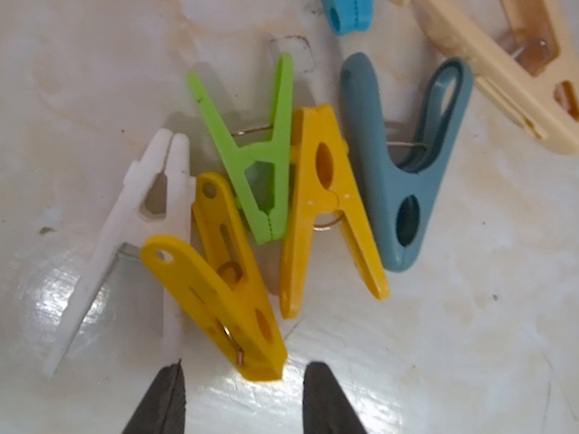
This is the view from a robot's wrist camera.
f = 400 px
Q1. Give the straight-line distance between the yellow clothespin at pixel column 219, row 293 and the tool tip.
(A) 23 millimeters
(B) 37 millimeters
A1. A

